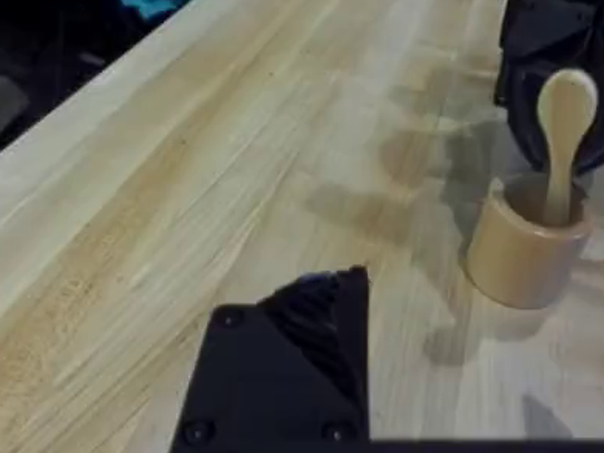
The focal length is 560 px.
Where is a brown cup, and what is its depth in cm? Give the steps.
Position in the image: (522, 254)
Opposite edges: (477, 224), (578, 257)
Size in pixels = √((578 − 477)² + (257 − 224)²) = 106 px
Actual size ≈ 5.6 cm
Depth = focal length × actual size ÷ size in pixels = 560 × 5.6 ÷ 106 = 29.6 cm
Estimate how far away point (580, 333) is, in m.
0.31
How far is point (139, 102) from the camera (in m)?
0.43
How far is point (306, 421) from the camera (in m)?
0.11
